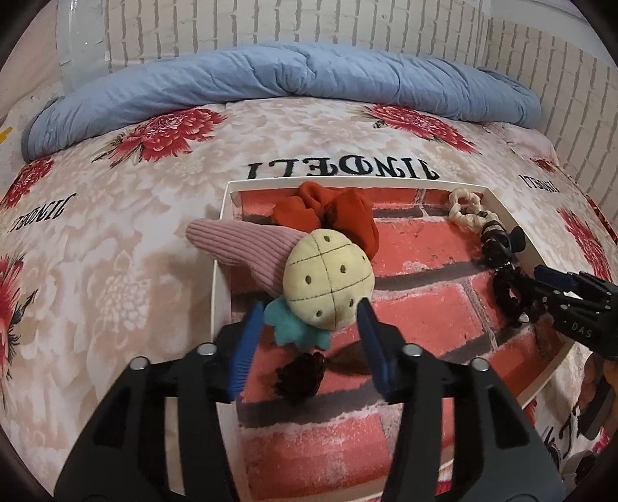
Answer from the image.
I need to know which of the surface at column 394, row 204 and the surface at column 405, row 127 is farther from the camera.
The surface at column 405, row 127.
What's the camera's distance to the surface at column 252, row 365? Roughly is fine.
0.13 meters.
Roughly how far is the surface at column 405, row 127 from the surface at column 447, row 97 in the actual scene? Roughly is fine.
0.30 meters.
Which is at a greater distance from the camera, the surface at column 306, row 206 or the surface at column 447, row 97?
The surface at column 447, row 97.
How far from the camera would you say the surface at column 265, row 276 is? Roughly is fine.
0.14 meters.
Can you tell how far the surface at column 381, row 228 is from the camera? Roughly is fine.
0.22 meters.
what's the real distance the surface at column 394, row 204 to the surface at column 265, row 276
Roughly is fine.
0.18 meters.
